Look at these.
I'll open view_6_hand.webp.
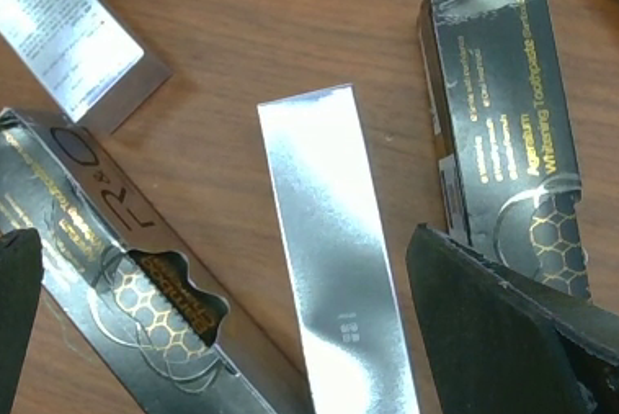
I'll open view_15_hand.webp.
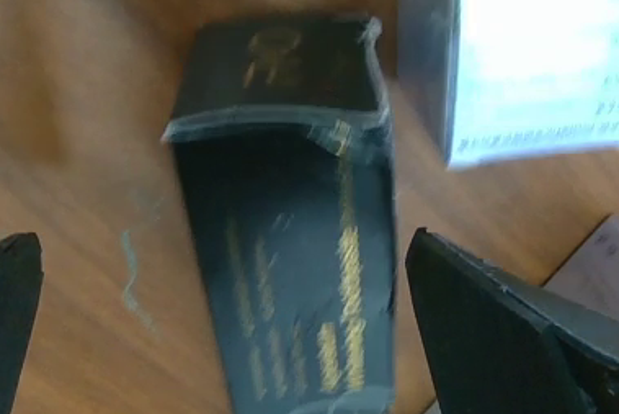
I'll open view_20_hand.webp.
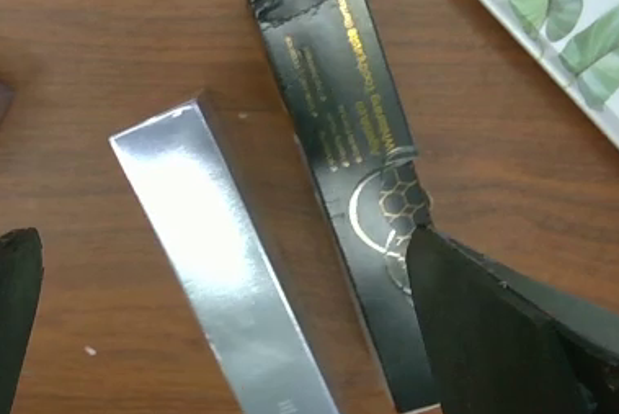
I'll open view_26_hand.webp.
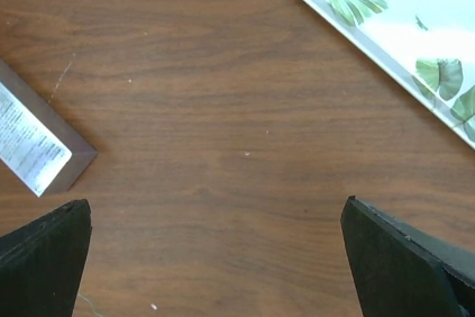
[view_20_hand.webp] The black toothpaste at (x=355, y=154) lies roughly 108 mm from the fingertips.
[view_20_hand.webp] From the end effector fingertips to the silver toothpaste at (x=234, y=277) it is 114 mm.
